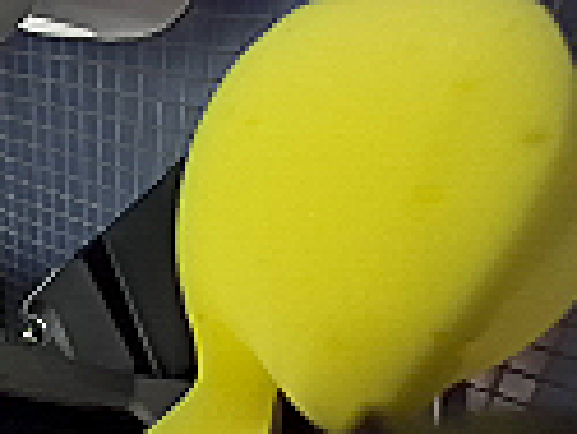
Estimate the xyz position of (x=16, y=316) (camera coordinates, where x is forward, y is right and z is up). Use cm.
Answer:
(111.1, -80.6, -29.5)

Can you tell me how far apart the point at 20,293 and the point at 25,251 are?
0.141 metres

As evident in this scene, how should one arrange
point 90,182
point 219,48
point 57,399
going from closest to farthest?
point 57,399 → point 219,48 → point 90,182

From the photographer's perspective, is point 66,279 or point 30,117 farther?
point 30,117

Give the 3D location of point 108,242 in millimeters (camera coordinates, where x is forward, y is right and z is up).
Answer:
(599, -279, -39)

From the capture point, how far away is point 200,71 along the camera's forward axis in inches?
27.82

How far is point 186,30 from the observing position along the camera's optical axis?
696 millimetres

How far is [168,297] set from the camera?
55.3 centimetres

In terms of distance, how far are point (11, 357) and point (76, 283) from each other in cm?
29.1

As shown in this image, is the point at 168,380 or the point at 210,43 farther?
the point at 210,43

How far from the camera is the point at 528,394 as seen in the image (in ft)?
2.182

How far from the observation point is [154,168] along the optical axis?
2.626 ft

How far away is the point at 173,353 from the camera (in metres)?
0.555

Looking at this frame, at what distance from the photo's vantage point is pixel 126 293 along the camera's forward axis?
1.949ft

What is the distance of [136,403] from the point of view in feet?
1.181

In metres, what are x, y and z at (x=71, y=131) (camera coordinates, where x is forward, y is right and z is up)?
(0.862, -0.488, 0.193)

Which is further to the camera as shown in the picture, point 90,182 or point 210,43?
point 90,182

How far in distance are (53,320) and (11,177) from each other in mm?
574

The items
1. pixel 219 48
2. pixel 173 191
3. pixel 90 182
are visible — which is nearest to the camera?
pixel 173 191

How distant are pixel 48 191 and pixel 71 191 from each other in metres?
0.084

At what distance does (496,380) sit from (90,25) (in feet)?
2.853

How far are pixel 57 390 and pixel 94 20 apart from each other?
57.1 cm

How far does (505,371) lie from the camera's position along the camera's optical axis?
2.167ft
